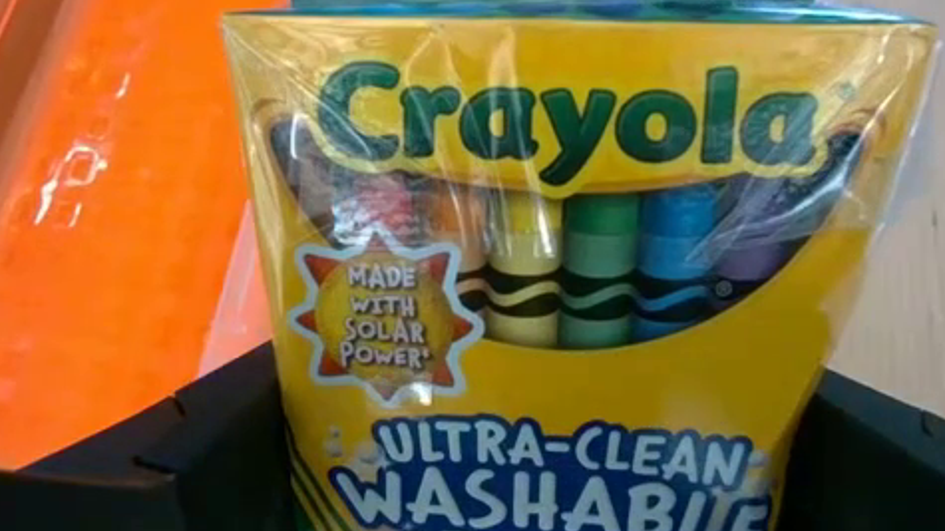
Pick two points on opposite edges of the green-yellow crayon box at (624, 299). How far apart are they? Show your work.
Real size ≈ 6.5 cm
Edge pixels: (272, 298), (852, 301)
Size in the image = sqrt((852 - 272)^2 + (301 - 298)^2) = 580 px
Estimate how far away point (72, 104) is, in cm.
23.8
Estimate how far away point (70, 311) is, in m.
0.208
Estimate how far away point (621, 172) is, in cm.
6.5
